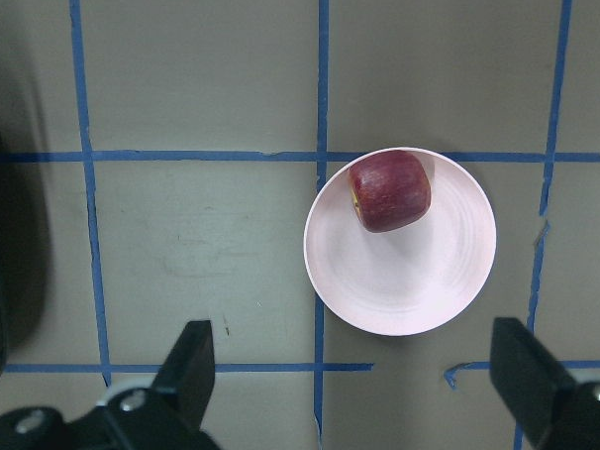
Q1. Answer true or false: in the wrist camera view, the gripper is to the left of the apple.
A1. true

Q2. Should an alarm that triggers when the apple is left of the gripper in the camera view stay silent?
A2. yes

